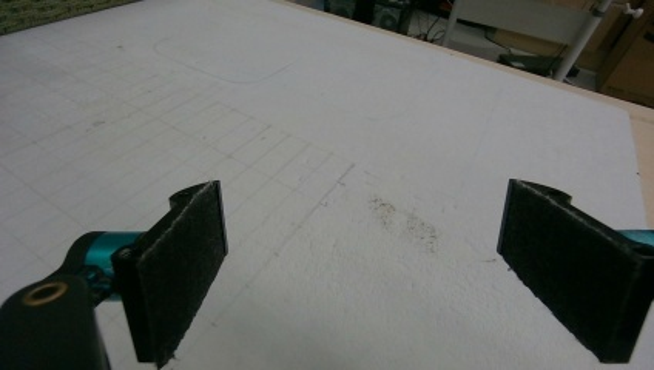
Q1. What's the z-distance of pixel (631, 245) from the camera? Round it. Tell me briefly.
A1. The camera sees pixel (631, 245) at a depth of 6 centimetres.

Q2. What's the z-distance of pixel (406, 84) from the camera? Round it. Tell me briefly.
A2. The camera sees pixel (406, 84) at a depth of 35 centimetres.

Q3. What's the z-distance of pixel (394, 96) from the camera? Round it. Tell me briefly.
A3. The camera sees pixel (394, 96) at a depth of 33 centimetres.

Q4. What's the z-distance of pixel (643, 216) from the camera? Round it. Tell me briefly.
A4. The camera sees pixel (643, 216) at a depth of 24 centimetres.

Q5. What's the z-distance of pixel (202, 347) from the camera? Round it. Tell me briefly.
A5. The camera sees pixel (202, 347) at a depth of 15 centimetres.

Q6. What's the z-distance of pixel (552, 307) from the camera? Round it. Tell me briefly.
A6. The camera sees pixel (552, 307) at a depth of 8 centimetres.

